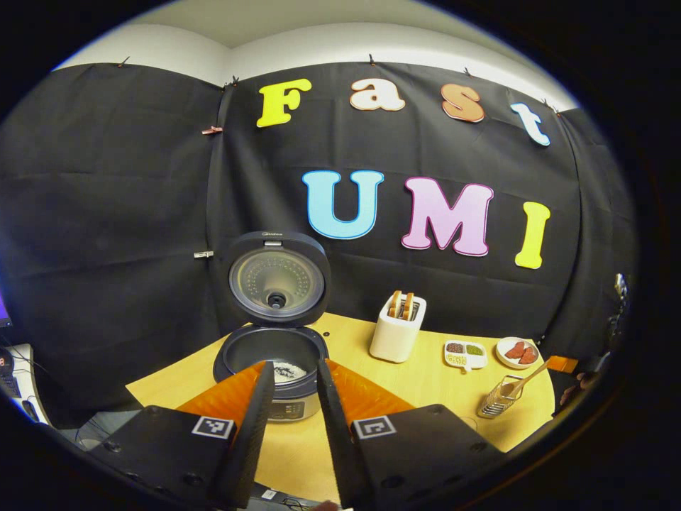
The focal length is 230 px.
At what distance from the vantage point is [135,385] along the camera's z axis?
31.3cm

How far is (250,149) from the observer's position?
978mm

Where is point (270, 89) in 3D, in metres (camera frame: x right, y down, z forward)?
(-0.314, -1.015, 0.873)

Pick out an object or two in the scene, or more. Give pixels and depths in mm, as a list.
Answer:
- table [430,383]: 509 mm
- rice cooker [296,386]: 333 mm

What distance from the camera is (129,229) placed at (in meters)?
0.609

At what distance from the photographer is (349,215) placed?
36.52 inches

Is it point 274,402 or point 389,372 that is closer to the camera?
point 274,402

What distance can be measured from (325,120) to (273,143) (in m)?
0.285

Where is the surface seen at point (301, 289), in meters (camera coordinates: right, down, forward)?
(-0.086, 0.087, 0.499)

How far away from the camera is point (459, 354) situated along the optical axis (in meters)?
0.620

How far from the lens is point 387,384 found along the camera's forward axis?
1.710 ft

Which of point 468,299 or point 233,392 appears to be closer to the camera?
point 233,392

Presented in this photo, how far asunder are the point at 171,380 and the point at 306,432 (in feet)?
1.280

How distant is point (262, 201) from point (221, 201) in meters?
0.244

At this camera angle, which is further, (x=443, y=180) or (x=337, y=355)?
(x=443, y=180)

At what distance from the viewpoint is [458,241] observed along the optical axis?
823mm

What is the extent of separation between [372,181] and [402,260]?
0.377 m

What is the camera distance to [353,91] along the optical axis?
80.0 centimetres
